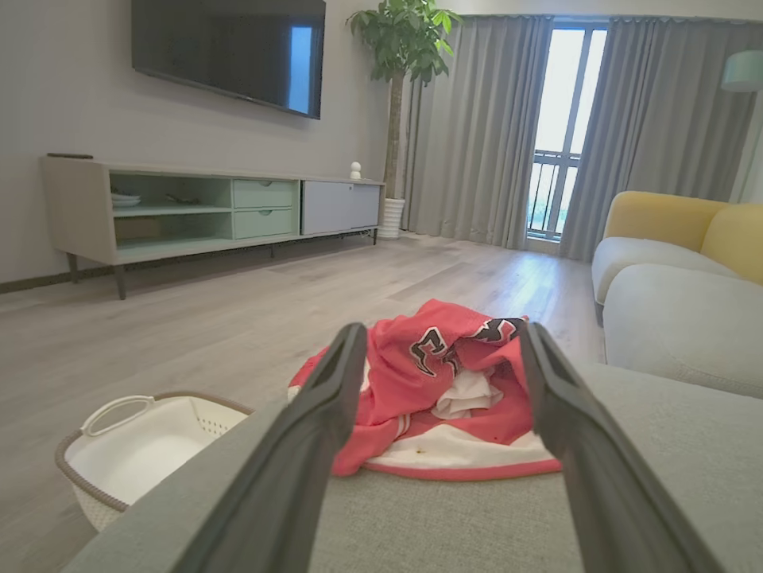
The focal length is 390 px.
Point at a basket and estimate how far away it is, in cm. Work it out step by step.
Location: (139, 446)
Edges: (73, 490), (198, 392)
Apparent span = √((198 - 73)² + (490 - 392)²) = 159 px
Real span ≈ 26.8 cm
Distance from the camera = focal length × real span / apparent span = 390 × 26.8 / 159 = 65.7 cm
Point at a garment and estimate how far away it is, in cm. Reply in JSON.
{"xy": [449, 383], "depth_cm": 33.3}
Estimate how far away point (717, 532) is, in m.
0.25
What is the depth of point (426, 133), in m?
3.82
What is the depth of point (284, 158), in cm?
249.5
